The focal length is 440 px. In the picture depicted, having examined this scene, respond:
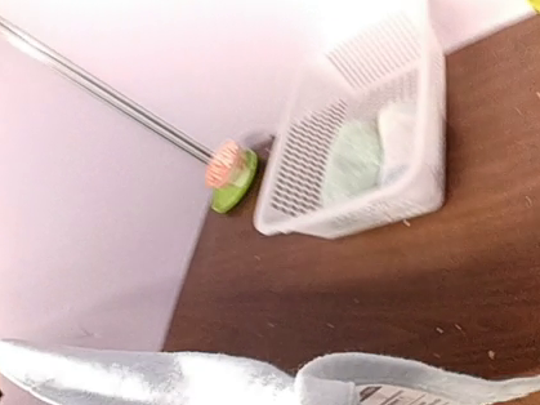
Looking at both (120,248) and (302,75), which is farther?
(120,248)

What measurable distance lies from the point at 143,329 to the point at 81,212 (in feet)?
0.949

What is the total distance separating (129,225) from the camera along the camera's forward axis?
960 millimetres

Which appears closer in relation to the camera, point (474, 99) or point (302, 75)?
point (474, 99)

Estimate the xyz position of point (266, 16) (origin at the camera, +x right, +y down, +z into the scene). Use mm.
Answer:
(-10, -314, 694)

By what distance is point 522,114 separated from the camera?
440 mm

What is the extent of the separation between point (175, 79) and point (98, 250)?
1.324 feet

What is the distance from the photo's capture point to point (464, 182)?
18.42 inches

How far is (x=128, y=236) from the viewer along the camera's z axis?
95.1 cm

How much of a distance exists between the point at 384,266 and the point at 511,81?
283 millimetres

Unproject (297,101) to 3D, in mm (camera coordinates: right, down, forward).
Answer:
(42, -161, 684)

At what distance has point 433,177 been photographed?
450mm

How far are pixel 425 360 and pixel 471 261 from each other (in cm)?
11.2

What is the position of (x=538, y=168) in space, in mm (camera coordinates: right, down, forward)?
(278, -36, 395)

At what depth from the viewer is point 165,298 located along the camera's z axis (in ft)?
3.174

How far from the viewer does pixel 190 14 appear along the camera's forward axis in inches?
28.89

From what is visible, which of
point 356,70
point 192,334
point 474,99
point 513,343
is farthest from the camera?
point 192,334

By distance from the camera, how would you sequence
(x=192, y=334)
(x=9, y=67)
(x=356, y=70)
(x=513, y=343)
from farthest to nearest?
(x=9, y=67), (x=192, y=334), (x=356, y=70), (x=513, y=343)

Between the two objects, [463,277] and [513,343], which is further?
[463,277]

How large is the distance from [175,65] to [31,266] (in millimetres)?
506

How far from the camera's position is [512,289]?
361mm

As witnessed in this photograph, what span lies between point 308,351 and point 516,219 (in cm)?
30.1

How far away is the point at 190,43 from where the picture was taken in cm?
79.5
